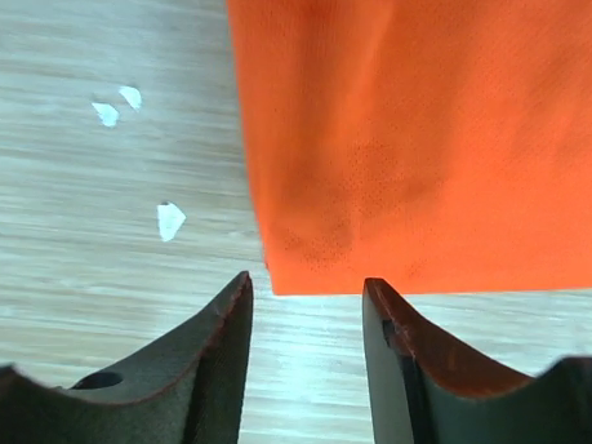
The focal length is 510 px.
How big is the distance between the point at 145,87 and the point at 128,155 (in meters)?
0.02

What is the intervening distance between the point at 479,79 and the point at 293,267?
89mm

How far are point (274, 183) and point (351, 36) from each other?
0.05 metres

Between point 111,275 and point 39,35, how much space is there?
8.8 cm

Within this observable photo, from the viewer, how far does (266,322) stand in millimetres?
204

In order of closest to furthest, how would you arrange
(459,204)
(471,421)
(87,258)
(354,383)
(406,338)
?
(471,421) < (406,338) < (459,204) < (87,258) < (354,383)

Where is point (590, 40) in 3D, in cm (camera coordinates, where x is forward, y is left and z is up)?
(13.6, -8.2, 5.0)

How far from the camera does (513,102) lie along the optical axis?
5.81 inches

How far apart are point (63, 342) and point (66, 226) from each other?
0.204 ft

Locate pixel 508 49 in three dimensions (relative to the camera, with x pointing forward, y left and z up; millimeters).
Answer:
(139, -60, 48)

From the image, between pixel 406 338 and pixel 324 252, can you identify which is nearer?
pixel 406 338

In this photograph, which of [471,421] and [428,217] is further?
[428,217]

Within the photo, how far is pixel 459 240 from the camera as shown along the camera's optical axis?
0.579 ft

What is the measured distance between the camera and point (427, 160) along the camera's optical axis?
0.526ft

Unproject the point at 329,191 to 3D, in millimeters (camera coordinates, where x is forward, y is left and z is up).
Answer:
(168, -11, 10)

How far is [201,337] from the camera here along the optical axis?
0.10 m

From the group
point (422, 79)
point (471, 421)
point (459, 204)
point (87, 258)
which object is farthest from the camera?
point (87, 258)

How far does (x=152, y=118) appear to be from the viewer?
6.19 inches

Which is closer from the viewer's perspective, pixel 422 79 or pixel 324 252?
pixel 422 79

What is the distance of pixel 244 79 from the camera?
0.15 meters

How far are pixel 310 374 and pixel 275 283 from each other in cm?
5.6

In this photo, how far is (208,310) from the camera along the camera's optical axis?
0.377ft

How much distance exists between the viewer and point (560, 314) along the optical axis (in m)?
0.20
